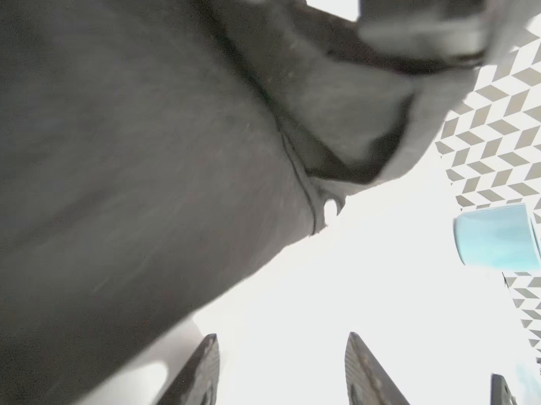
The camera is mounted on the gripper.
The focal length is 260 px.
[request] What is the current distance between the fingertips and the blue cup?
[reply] 35.5 cm
